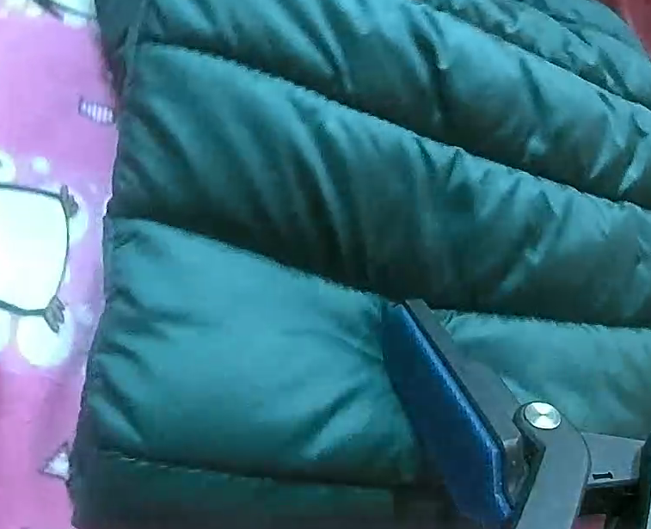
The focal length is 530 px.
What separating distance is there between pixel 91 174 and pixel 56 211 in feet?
0.062

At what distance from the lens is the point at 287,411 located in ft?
0.308

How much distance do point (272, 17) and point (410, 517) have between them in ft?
0.371

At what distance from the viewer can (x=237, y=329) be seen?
9.8 centimetres

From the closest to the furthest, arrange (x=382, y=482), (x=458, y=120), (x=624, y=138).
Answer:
(x=382, y=482) → (x=458, y=120) → (x=624, y=138)

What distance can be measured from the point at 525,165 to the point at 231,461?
10.2 centimetres

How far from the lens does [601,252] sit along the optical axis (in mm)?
134

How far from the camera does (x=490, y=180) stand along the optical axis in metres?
0.125

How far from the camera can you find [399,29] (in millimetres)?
119

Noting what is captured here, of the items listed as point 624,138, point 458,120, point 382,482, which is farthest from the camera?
point 624,138

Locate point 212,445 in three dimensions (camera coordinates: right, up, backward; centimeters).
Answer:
(-1.8, -3.2, -8.8)

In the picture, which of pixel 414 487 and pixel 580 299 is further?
pixel 580 299

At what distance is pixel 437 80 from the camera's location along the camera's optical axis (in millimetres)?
122

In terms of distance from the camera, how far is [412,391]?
10.6 cm

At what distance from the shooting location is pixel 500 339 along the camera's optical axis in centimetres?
12.4

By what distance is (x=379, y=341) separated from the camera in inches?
4.59

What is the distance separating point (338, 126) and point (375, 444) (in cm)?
6.5

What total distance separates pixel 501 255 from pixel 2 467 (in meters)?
0.127

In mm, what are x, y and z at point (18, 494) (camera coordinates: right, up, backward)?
(-66, -57, -100)

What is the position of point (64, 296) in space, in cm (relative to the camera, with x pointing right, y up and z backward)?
(-6.8, -1.0, -12.8)

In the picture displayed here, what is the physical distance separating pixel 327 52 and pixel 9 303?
0.100m

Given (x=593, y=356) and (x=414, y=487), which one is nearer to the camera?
(x=414, y=487)
